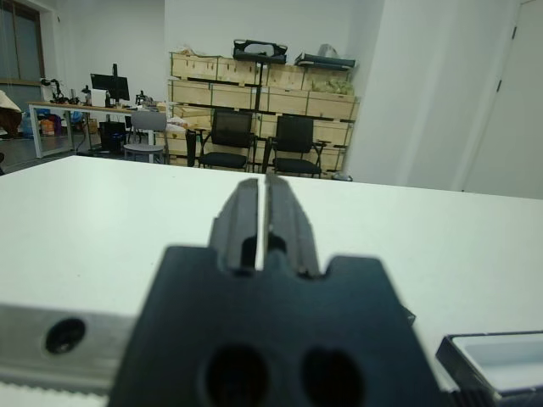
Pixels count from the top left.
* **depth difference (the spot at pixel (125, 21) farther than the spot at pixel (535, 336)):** 3.17 meters
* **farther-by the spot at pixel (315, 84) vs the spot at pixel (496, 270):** 2.35 meters
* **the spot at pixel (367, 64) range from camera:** 2.36 meters
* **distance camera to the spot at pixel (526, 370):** 0.18 meters
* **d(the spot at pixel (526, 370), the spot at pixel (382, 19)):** 2.77 meters
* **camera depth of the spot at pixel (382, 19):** 2.15 meters
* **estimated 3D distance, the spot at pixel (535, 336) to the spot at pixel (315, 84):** 2.88 meters
